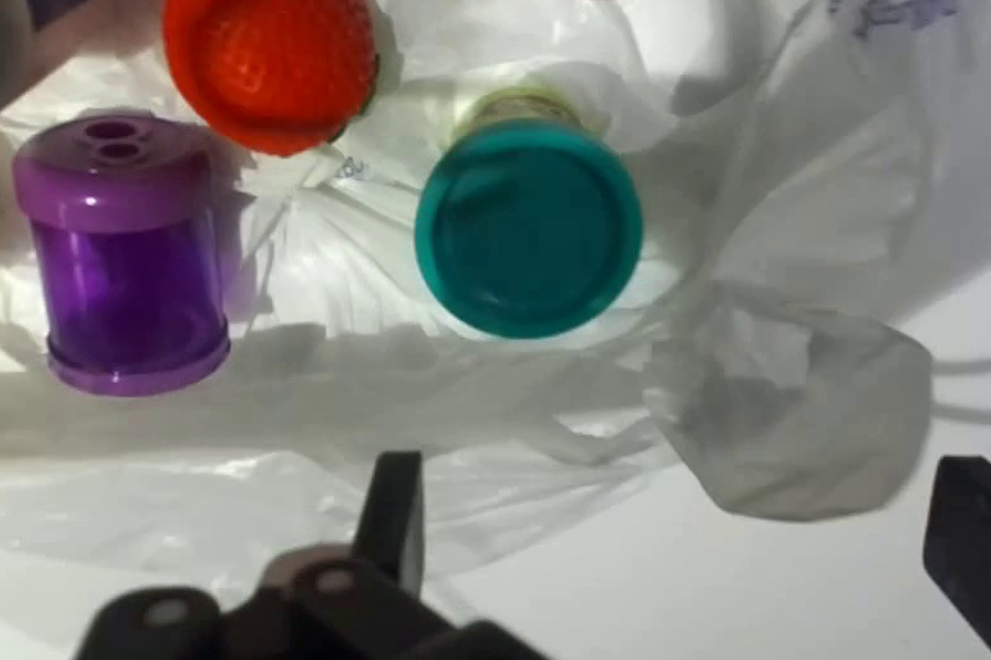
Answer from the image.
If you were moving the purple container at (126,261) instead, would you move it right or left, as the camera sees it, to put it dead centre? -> right
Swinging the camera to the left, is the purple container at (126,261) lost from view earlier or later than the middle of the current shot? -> later
